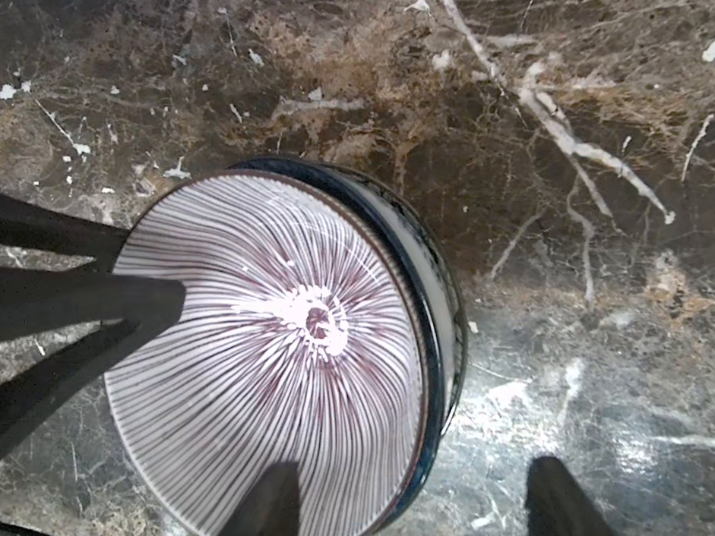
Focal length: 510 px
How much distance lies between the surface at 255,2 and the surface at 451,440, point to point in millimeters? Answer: 215mm
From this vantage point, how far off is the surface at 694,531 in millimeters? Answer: 212mm
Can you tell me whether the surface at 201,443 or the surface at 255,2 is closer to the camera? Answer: the surface at 201,443
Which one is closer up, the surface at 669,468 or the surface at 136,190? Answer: the surface at 669,468
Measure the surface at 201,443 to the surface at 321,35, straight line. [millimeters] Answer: 169mm
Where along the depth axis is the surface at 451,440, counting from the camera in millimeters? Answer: 240mm
